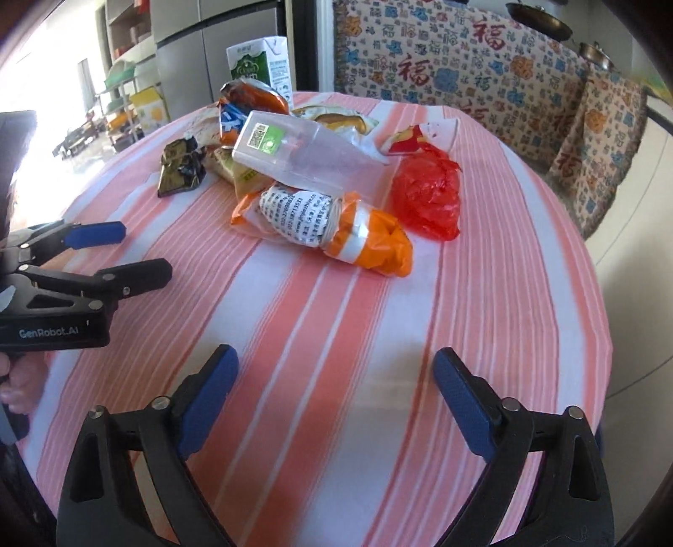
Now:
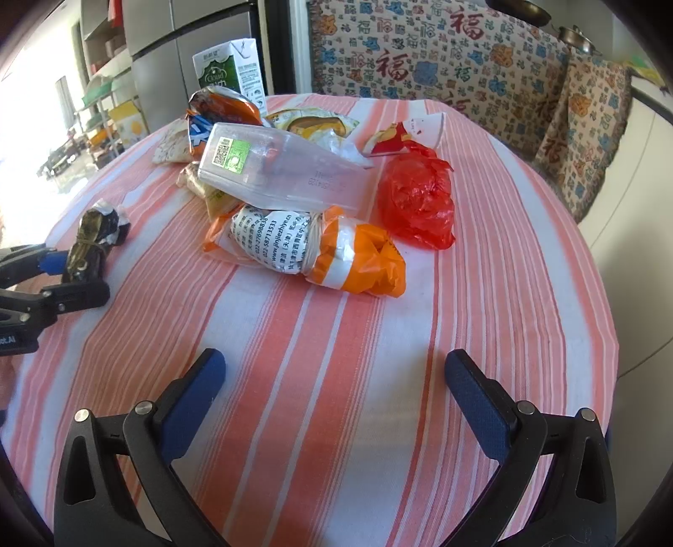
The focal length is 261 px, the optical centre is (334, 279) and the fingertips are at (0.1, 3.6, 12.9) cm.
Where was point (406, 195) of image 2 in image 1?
[417, 188]
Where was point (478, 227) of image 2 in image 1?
[483, 222]
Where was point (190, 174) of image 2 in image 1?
[219, 157]
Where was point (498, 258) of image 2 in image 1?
[499, 251]
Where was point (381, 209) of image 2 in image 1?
[394, 200]
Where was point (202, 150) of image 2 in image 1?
[234, 135]
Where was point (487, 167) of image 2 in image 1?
[496, 171]
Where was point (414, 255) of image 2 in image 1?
[421, 243]
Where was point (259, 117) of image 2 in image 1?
[287, 109]
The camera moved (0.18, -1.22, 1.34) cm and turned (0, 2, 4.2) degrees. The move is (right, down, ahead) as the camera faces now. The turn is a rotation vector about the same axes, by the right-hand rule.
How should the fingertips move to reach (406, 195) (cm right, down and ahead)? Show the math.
Same point in image 1: (417, 188)
Lens distortion: too large to triangulate
Estimated depth ≈ 13.5 cm
Right of the camera ≈ 4.0 cm
Down from the camera ≈ -4.6 cm
From the fingertips = (right, down, depth) - fingertips = (4.0, -4.6, 13.5) - (0.1, 3.6, 12.9) = (3.9, -8.2, 0.6) cm
Between the fingers? no
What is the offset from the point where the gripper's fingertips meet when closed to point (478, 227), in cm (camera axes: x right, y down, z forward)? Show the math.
Same point in image 1: (483, 222)
Lens distortion: too large to triangulate
Estimated depth ≈ 15.2 cm
Right of the camera ≈ 9.6 cm
Down from the camera ≈ -3.5 cm
From the fingertips = (right, down, depth) - fingertips = (9.6, -3.5, 15.2) - (0.1, 3.6, 12.9) = (9.5, -7.1, 2.3) cm
Between the fingers? no
